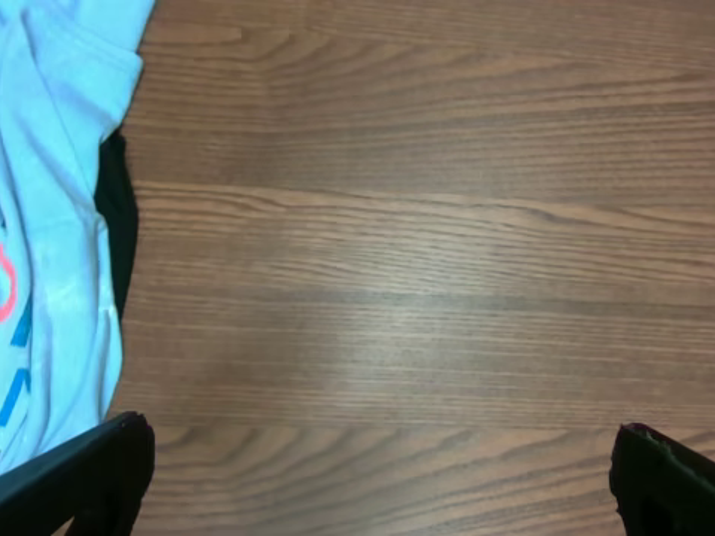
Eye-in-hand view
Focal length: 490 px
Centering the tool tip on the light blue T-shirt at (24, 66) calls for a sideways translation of 22.9 cm to the left.
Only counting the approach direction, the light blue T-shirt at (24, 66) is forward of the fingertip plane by 25.7 cm.
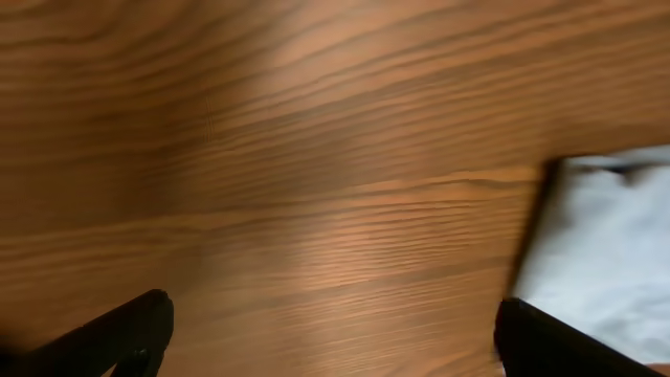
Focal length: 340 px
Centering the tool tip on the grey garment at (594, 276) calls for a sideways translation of 21.0 cm to the right.
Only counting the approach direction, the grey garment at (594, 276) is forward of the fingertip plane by 14.4 cm.
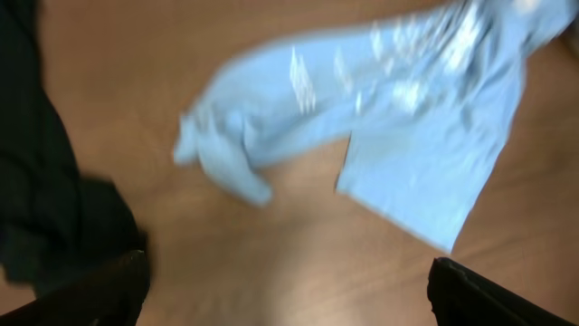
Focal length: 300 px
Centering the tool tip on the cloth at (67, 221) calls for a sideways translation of 30.2 cm to the left.
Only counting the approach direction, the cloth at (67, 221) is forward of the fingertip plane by 24.7 cm.
